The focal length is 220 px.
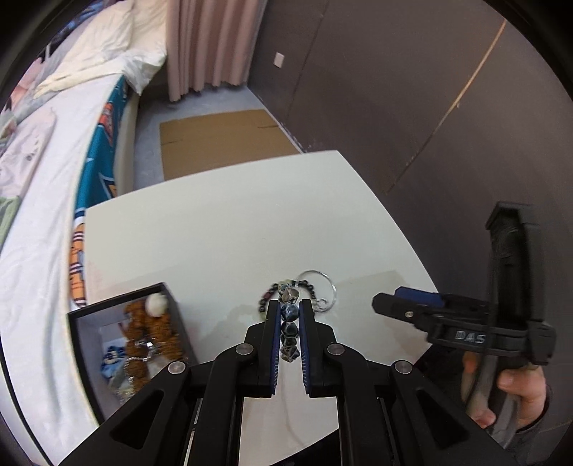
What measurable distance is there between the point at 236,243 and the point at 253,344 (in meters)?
0.177

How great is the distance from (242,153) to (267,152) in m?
0.128

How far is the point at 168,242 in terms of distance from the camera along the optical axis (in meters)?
0.227

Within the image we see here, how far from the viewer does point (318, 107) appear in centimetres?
87.0

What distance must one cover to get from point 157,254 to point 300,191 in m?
0.210

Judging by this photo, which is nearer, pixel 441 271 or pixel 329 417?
pixel 329 417

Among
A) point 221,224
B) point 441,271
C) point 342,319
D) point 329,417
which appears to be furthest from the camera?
point 441,271

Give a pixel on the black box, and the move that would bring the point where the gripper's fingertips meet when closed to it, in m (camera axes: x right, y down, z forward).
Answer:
(129, 344), offset (-0.139, 0.049, 0.012)

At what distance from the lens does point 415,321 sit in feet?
0.468

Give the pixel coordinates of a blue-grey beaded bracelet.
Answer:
(289, 332)

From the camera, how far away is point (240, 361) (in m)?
0.068

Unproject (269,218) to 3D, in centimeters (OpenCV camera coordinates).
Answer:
(-2.3, -3.8, 27.7)

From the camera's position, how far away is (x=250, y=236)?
0.258 m

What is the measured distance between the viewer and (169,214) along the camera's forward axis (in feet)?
0.798

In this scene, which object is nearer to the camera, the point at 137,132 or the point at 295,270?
the point at 295,270

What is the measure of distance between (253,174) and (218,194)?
6.4 centimetres

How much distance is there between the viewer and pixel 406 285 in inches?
10.93

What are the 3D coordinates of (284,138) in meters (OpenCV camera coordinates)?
(-0.023, -0.617, 1.121)

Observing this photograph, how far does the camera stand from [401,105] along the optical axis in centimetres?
53.2
